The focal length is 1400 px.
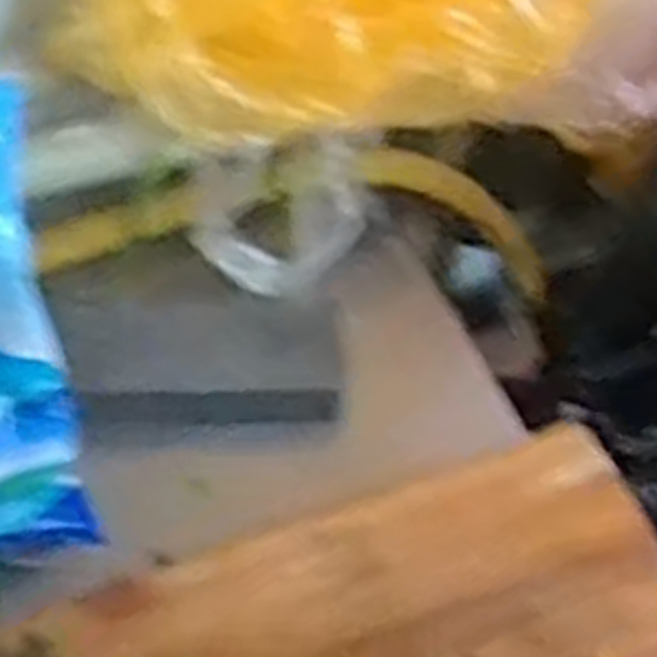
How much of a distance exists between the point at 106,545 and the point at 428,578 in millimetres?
128

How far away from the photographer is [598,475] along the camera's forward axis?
1.864 ft

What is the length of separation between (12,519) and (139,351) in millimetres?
94

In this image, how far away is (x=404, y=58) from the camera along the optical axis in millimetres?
502

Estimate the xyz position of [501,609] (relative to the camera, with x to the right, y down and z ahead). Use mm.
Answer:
(66, 108, 540)

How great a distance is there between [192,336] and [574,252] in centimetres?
35.7

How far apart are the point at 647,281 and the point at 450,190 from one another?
22.1 cm

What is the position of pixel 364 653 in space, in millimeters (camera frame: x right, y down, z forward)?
(13, 122, 524)

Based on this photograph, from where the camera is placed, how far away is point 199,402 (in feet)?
1.920

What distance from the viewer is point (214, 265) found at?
24.18 inches

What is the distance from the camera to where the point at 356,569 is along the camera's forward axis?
53.8 centimetres

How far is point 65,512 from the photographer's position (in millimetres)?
548

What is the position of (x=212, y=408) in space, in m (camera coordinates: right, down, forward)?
(-0.049, 0.034, 0.588)

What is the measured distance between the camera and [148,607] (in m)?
0.520

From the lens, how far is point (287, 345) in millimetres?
592

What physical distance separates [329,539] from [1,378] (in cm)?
14.1

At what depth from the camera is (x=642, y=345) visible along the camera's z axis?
2.621ft
